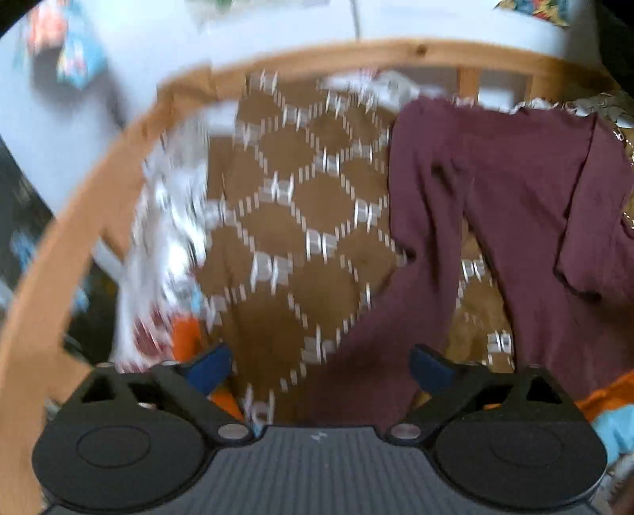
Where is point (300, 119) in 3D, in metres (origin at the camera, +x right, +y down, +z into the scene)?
(-0.024, -0.192, 0.328)

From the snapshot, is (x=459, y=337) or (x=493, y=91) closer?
(x=459, y=337)

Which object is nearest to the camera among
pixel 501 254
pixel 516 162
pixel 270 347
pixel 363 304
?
pixel 270 347

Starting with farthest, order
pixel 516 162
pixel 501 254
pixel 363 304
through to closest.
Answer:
pixel 516 162, pixel 501 254, pixel 363 304

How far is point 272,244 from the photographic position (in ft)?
0.857

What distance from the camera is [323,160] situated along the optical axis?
324mm

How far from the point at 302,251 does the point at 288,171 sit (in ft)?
0.307

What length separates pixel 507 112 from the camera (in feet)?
1.308

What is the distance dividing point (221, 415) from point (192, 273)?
20.9 centimetres

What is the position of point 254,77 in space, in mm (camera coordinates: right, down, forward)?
(-88, -266, 326)

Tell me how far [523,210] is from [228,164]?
386 mm

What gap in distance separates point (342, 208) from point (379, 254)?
2.52 inches

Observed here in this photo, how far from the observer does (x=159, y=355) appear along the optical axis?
21.7 centimetres

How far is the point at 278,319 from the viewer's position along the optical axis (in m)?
0.226

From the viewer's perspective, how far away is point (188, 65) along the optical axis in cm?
44.0

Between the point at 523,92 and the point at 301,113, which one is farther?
the point at 523,92

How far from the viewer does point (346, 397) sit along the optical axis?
0.202 meters

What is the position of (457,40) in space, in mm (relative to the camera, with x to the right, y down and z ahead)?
(260, -443, 376)

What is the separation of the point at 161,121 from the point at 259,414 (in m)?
0.453

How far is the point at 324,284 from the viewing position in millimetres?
259

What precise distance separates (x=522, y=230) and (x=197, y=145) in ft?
1.438

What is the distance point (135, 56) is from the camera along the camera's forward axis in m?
0.392

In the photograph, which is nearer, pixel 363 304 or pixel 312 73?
pixel 363 304
